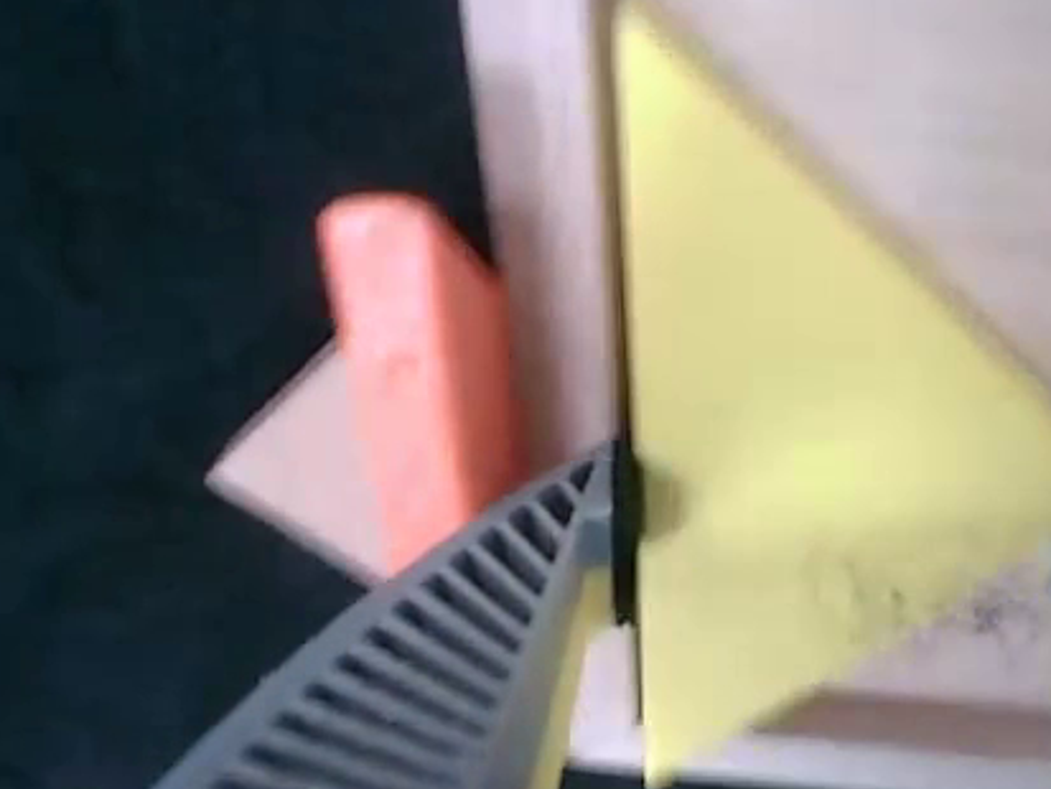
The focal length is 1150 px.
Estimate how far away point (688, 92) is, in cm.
10.2
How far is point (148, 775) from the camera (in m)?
0.168
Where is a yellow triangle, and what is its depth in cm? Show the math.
Position in the image: (851, 456)
Edge pixels: (631, 395), (1033, 376)
Apparent size = sqrt((1033 - 631)^2 + (395 - 376)^2) = 402 px
Physical size: about 4.1 cm
Depth = focal length * physical size / apparent size = 1150 * 4.1 / 402 = 11.7 cm
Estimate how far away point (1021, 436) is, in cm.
12.0
